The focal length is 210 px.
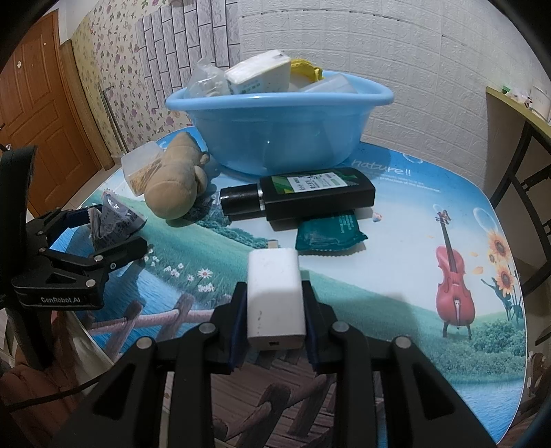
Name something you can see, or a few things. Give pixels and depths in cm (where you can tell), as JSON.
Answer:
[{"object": "round table", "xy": [413, 276], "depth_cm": 13.2}, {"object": "green packet", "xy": [331, 234], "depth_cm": 14.8}, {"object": "brown door", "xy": [41, 103]}, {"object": "white plug adapter", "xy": [276, 296], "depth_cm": 9.3}, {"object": "black bottle", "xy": [310, 196], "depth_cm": 14.5}]

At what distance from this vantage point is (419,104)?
47.7cm

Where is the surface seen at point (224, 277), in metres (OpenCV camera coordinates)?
(-0.034, 0.031, 0.140)

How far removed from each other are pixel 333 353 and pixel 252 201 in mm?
124

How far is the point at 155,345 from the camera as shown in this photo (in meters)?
0.063

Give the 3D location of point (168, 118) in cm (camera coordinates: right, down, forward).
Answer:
(-59.3, -64.3, 95.9)

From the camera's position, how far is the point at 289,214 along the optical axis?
150mm

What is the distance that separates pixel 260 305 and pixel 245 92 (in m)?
0.132

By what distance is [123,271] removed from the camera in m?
0.145

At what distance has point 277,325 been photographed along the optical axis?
85mm

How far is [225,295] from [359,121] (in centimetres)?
18.9

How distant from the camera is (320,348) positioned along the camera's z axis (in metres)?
0.069

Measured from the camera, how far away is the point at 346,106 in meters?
0.135

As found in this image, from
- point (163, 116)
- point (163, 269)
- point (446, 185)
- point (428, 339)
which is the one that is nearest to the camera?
point (428, 339)

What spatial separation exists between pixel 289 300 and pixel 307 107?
12.8cm

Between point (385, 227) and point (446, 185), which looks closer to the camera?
point (385, 227)

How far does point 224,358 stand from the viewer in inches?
2.56

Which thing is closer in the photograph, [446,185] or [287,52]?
[446,185]
